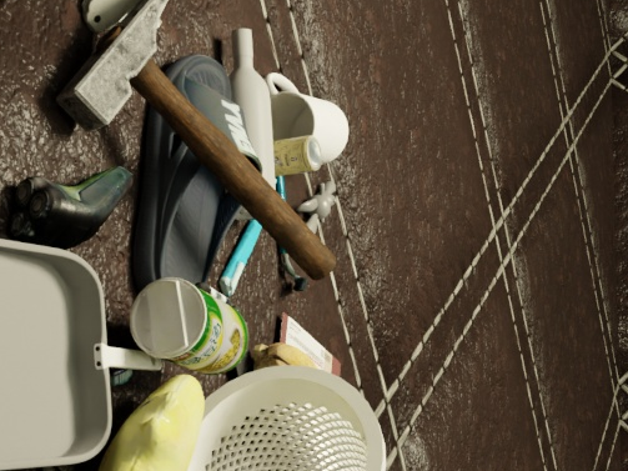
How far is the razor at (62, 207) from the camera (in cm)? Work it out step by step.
Opposite edges: (11, 198), (132, 182)
Real size across the line of sight: about 9.8 cm
Size in pixels = sqrt((132 - 11)^2 + (198 - 182)^2) = 122 px
Focal length: about 1150 px
Distance = focal length * real size / size in pixels = 1150 * 9.8 / 122 = 92.4 cm
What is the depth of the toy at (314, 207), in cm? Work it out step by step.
Opposite edges: (302, 216), (336, 184)
Real size across the line of sight: about 5.5 cm
Size in pixels = sqrt((336 - 302)^2 + (216 - 184)^2) = 47 px
Distance = focal length * real size / size in pixels = 1150 * 5.5 / 47 = 134.6 cm
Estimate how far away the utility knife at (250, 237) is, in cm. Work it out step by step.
Opposite edges: (281, 177), (221, 294)
Real size across the line of sight: about 14.0 cm
Size in pixels = sqrt((281 - 221)^2 + (294 - 177)^2) = 131 px
Distance = focal length * real size / size in pixels = 1150 * 14.0 / 131 = 122.9 cm
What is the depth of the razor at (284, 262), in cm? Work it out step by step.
Opposite edges: (277, 177), (303, 290)
Real size across the line of sight: about 13.0 cm
Size in pixels = sqrt((303 - 277)^2 + (290 - 177)^2) = 116 px
Distance = focal length * real size / size in pixels = 1150 * 13.0 / 116 = 128.9 cm
